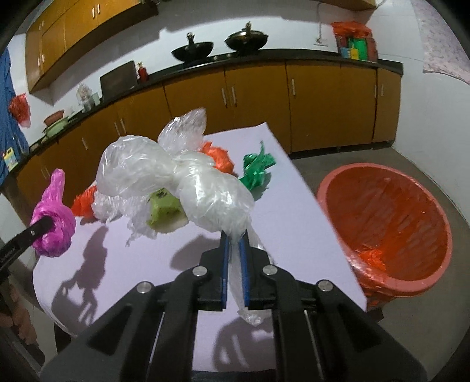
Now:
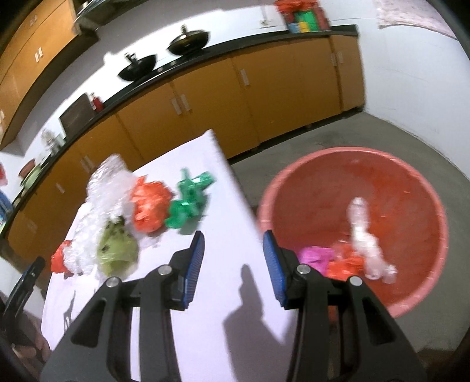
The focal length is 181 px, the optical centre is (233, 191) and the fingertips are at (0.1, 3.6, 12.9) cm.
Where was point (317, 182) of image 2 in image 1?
[354, 189]
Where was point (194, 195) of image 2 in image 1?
[262, 169]
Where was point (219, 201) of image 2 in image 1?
[280, 179]
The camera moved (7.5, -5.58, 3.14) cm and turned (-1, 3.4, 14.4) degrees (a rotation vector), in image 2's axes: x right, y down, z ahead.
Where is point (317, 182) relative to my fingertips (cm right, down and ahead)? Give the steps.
Same point in image 1: (354, 189)
Lens distortion: too large to triangulate
Estimated depth ≈ 30.2 cm
Right of the camera ≈ 15.1 cm
Down from the camera ≈ -1.7 cm
Offset = (right, down, depth) - fingertips = (15.1, -1.7, 30.2) - (0.1, 3.6, 12.9) = (15.0, -5.3, 17.3) cm
Between the fingers? no
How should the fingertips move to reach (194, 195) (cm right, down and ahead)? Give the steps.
Same point in image 1: (262, 169)
Lens distortion: small
Corrected for the turn = (262, 169) rotated by (1, -3.4, -14.4) degrees = (245, 161)
Shift in x = 245 - 194 = 51 px
Pixels from centre = 245 - 233 = 12 px
Depth = (focal length × move right - pixels from centre × move ahead) / shift = (181 × 7.5 - 12 × 3.14) / 51 = (1357.5 - 37.68) / 51 = 1319.82 / 51 = 25.9 cm
Right of the camera = (x - centre x) × depth / focal length = (194 - 233) × 25.9 / 181 = -5.6 cm
Down from the camera = (y - centre y) × depth / focal length = (195 - 191) × 25.9 / 181 = 0.6 cm
Offset = (right, down, depth) - fingertips = (-5.6, 0.6, 25.9) - (0.1, 3.6, 12.9) = (-5.7, -3.0, 13.0) cm
Between the fingers? no
